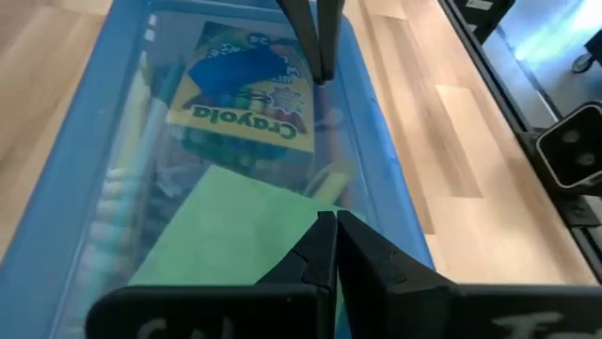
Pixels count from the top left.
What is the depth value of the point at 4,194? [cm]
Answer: I'd estimate 13.0 cm.
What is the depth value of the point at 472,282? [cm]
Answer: I'd estimate 14.7 cm.
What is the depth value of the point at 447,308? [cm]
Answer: I'd estimate 3.6 cm.
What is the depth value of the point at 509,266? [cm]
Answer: I'd estimate 15.5 cm.
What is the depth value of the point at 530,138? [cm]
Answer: I'd estimate 21.2 cm.
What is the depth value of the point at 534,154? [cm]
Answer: I'd estimate 20.7 cm.
